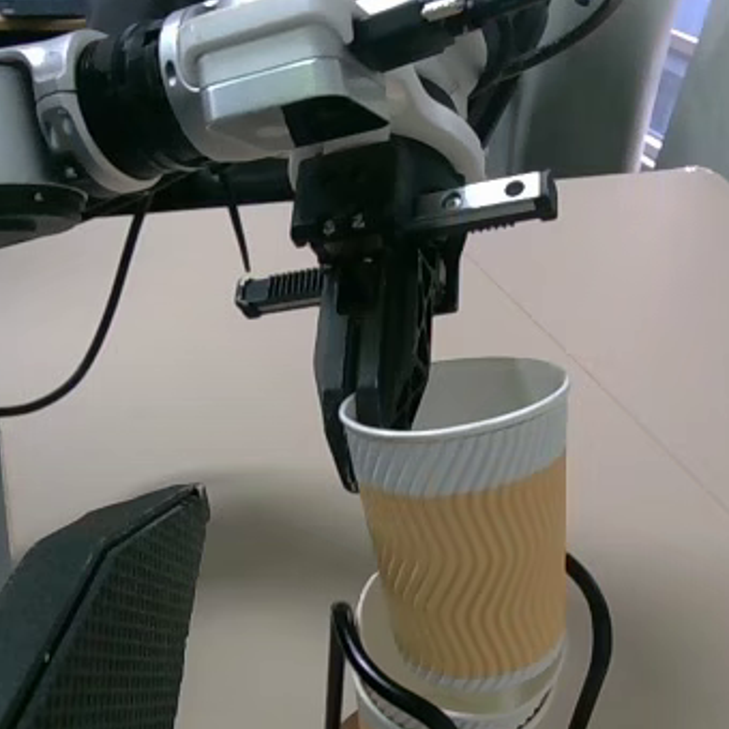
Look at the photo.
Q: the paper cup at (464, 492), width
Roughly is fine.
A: 56 mm
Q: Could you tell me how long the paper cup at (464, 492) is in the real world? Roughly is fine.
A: 106 mm
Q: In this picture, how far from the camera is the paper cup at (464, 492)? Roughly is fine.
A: 221 mm
